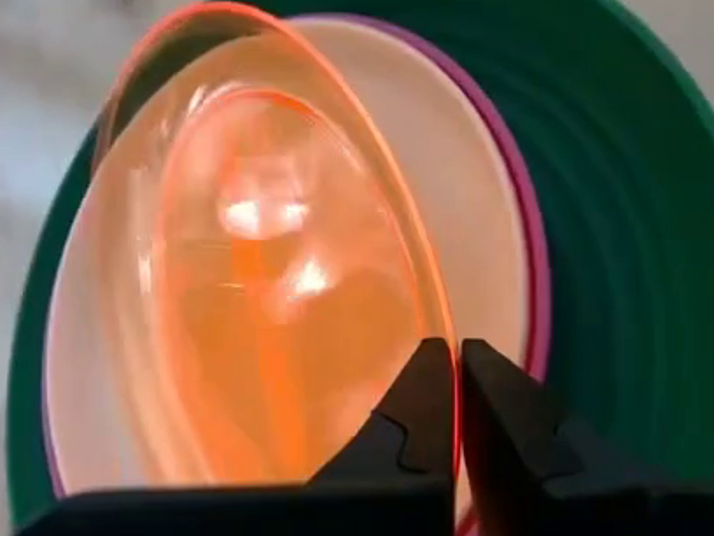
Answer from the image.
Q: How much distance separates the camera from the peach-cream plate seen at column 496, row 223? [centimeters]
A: The peach-cream plate seen at column 496, row 223 sits about 13.1 cm away.
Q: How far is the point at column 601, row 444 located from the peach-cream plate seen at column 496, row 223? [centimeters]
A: About 7.4 cm.
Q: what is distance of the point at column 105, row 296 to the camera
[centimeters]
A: Estimated at 20.2 cm.
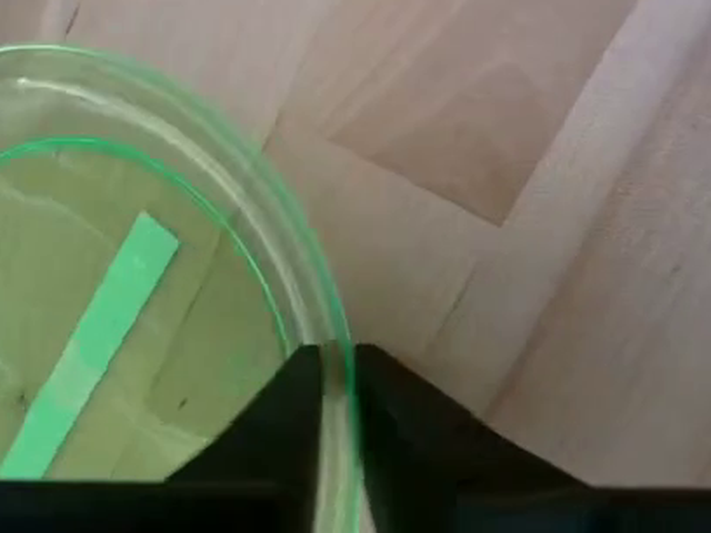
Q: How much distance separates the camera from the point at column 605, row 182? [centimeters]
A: The point at column 605, row 182 sits about 9.7 cm away.
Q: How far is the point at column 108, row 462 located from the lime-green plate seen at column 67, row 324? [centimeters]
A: About 3.6 cm.
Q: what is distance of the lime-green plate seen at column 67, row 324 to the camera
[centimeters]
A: Estimated at 13.0 cm.
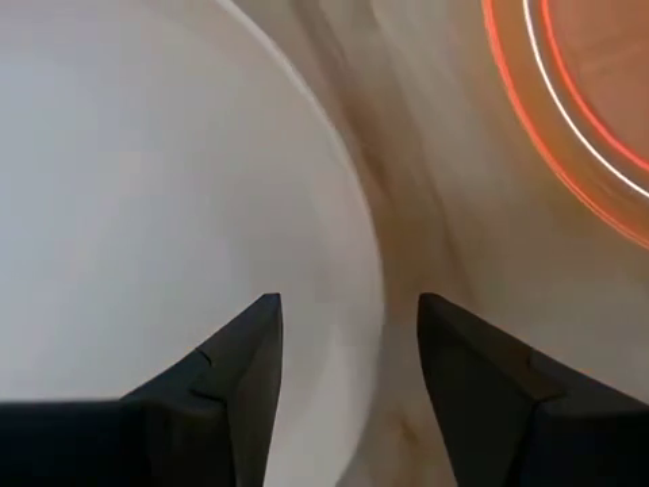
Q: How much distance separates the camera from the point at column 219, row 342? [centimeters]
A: The point at column 219, row 342 sits about 7.6 cm away.
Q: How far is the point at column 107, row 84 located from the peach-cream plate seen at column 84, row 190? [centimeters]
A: About 3.0 cm.
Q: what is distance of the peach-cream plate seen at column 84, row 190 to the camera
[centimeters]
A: Estimated at 12.4 cm.
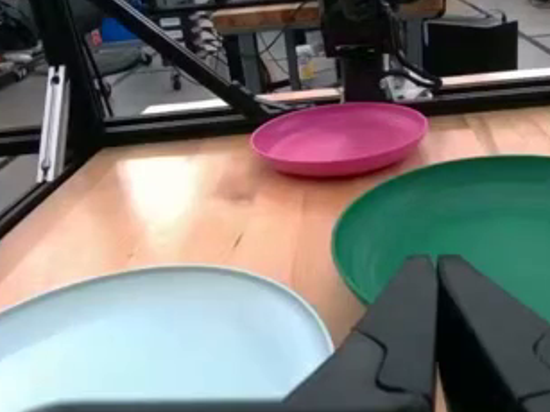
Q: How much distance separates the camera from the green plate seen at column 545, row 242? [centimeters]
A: The green plate seen at column 545, row 242 sits about 41.1 cm away.
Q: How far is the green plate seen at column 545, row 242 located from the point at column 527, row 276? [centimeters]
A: About 4.9 cm.
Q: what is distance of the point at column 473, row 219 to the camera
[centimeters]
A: Estimated at 45.5 cm.
